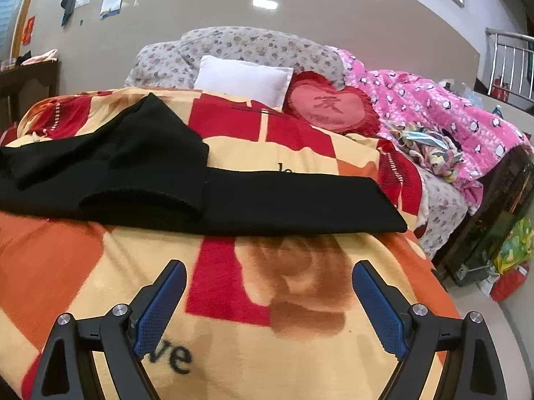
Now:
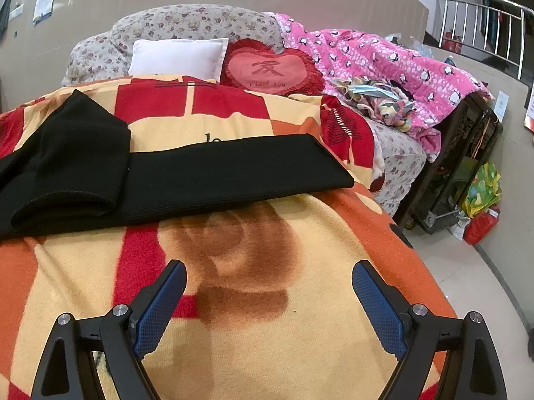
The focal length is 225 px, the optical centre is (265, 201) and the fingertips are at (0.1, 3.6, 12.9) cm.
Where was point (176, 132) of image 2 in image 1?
[251, 156]
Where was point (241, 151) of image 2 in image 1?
[312, 186]
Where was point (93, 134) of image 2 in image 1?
[174, 141]
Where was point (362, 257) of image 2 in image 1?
[408, 293]
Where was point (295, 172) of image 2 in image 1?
[359, 212]
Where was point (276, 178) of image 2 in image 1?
[343, 215]
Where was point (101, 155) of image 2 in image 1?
[181, 163]
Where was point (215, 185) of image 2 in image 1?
[291, 213]
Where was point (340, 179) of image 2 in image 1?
[396, 224]
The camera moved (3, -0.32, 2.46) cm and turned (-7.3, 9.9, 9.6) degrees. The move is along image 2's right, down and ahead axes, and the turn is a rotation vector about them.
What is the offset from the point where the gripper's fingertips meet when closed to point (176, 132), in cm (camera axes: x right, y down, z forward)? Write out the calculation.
In image 1: (251, 156)
Lens distortion: too large to triangulate
Estimated depth ≈ 25.2 cm
Right of the camera ≈ -10.9 cm
Down from the camera ≈ -8.5 cm
From the fingertips = (right, down, depth) - fingertips = (-10.9, -8.5, 25.2) - (0.1, 3.6, 12.9) = (-11.0, -12.1, 12.3) cm
Is that point where the fingertips would close? no
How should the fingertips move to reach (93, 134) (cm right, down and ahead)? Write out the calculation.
In image 1: (174, 141)
Lens distortion: too large to triangulate
Estimated depth ≈ 18.2 cm
Right of the camera ≈ -18.6 cm
Down from the camera ≈ -7.2 cm
From the fingertips = (right, down, depth) - fingertips = (-18.6, -7.2, 18.2) - (0.1, 3.6, 12.9) = (-18.7, -10.8, 5.3) cm
Is that point where the fingertips would close? no
